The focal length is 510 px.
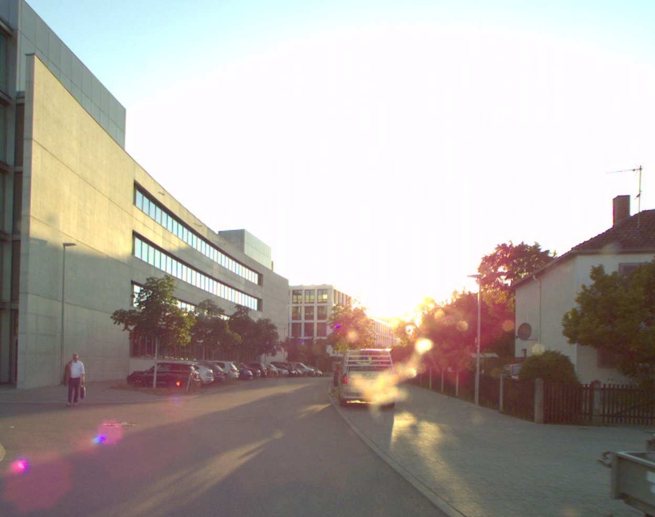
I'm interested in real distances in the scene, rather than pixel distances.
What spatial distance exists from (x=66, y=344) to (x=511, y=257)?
44.2 meters

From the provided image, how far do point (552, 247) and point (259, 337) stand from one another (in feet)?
103

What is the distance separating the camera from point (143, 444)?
28.7 feet

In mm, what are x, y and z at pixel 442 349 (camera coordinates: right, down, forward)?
(7735, 6274, 35795)

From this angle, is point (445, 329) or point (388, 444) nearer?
point (388, 444)

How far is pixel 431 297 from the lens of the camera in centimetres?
3532

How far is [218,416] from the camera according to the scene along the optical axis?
13666mm

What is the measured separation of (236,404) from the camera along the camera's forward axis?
1772 cm

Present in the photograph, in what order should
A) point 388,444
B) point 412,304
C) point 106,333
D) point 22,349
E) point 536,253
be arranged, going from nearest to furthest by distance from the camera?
point 388,444 < point 22,349 < point 106,333 < point 412,304 < point 536,253

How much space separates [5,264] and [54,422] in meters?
16.0

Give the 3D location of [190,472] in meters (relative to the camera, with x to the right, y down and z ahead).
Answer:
(-1.88, 2.90, 6.48)

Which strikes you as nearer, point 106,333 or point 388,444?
point 388,444

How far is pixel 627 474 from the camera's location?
3684 mm

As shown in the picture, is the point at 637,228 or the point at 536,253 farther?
the point at 536,253

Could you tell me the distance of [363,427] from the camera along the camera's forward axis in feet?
38.6

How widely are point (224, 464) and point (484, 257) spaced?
53876mm

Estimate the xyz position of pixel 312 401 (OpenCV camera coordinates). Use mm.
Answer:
(-589, 5490, 19498)

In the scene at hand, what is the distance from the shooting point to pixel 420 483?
6.21m

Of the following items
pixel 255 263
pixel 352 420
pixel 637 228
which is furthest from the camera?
pixel 255 263

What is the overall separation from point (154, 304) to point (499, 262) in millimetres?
41682

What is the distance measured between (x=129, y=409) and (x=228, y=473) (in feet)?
33.4

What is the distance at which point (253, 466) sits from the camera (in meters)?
7.02

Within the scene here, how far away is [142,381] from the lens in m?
24.5
